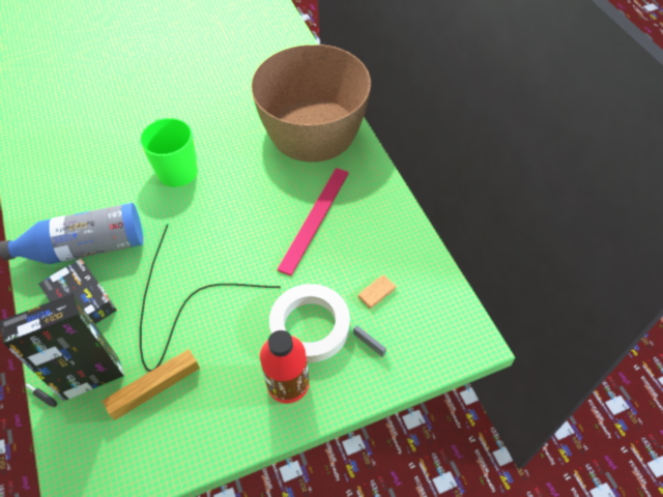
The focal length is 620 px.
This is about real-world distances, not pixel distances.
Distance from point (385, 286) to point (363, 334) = 9.4 centimetres
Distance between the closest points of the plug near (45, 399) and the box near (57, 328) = 0.7 centimetres
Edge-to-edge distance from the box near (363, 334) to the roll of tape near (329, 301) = 0.7 centimetres
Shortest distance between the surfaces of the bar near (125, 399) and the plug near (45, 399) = 6.8 centimetres
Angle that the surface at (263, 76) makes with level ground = 84°
